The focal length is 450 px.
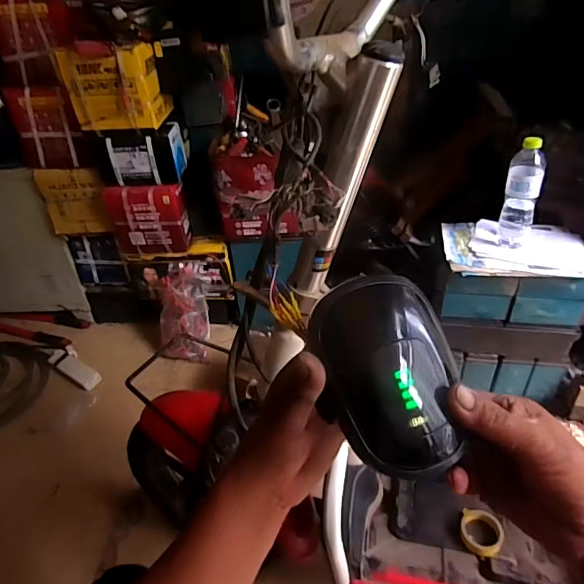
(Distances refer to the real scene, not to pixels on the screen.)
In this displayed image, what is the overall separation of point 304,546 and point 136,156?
0.977 meters

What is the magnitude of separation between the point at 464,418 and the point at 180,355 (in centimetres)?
117.7

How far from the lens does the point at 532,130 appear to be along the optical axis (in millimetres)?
1219

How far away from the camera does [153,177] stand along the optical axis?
47.09 inches

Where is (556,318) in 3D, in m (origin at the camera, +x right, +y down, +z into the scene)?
(0.587, 0.059, 0.999)

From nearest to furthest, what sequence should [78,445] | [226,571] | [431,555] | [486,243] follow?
[226,571] → [431,555] → [486,243] → [78,445]

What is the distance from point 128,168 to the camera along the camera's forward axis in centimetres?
118.6

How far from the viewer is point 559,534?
0.984 ft

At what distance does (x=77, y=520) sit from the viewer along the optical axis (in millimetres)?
1035

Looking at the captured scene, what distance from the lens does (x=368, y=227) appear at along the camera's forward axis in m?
1.409

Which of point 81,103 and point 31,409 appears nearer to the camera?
point 81,103

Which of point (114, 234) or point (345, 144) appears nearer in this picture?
point (345, 144)

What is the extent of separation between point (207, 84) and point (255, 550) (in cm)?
120.4

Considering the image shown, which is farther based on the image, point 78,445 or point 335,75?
point 78,445

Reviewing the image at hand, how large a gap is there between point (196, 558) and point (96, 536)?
87.0 centimetres

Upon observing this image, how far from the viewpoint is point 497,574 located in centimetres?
60.6

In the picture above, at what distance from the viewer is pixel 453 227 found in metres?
1.080

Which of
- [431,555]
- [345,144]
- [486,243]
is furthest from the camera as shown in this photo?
[486,243]

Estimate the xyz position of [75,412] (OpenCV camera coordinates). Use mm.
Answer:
(-590, 328, 1224)

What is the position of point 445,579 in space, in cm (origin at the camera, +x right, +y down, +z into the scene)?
(21.0, 39.3, 61.5)

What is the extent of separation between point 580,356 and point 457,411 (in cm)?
110.5

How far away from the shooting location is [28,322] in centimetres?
154.0

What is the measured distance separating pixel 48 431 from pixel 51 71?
93.0cm
